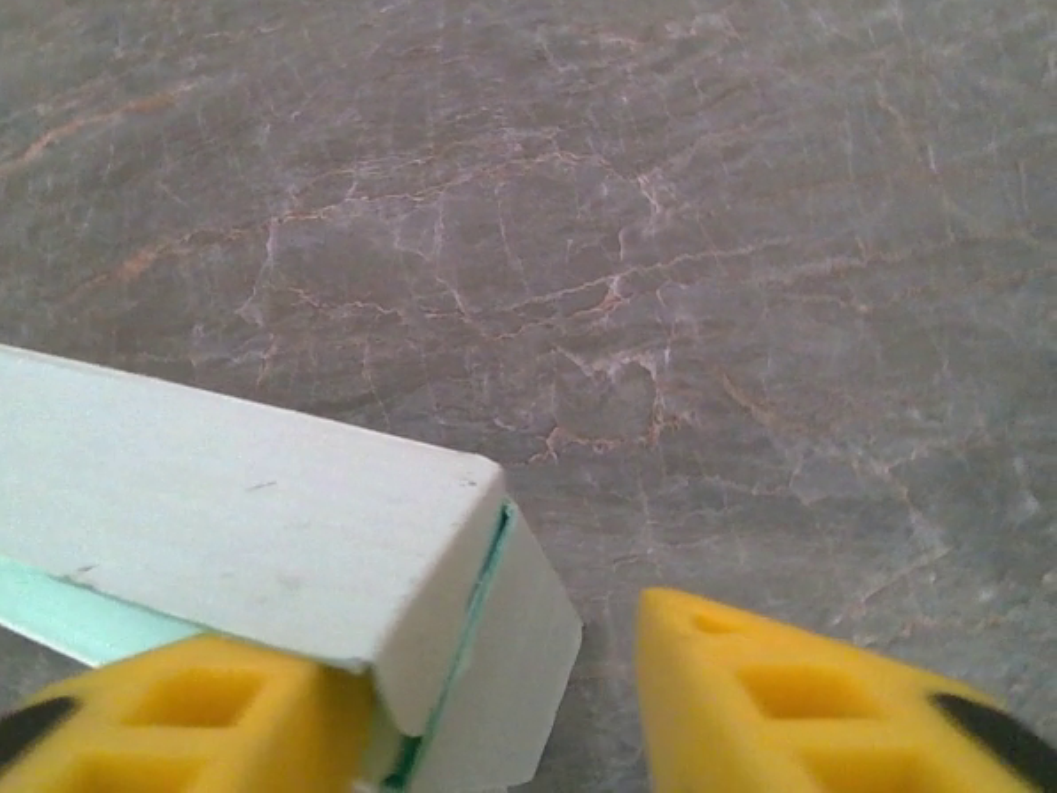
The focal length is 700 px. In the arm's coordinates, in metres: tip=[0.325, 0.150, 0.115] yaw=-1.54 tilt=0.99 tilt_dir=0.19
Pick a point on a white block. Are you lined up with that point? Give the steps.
White block: at (314, 536)
Spot straight below the gripper: (587, 684)
Offset right in the image ≈ -0.020 m
Offset up in the image ≈ 0.009 m
Image right, in the arm's axes = (cos(yaw), sin(yaw)) = (cos(-1.54), sin(-1.54)) = (0.031, -1.000)
Image up, in the arm's axes = (-sin(yaw), cos(yaw)) = (1.000, 0.031)
Move = offset right × image right + offset up × image up = -0.020 × (0.031, -1.000) + 0.009 × (1.000, 0.031) = (0.008, 0.020) m
Target = tip + move = (0.325, 0.150) + (0.008, 0.020) = (0.333, 0.170) m
Length of the move = √(0.008² + 0.020²) = 0.022 m
Lined up (within 0.02 m)? 0.022 ≥ 0.02, so no
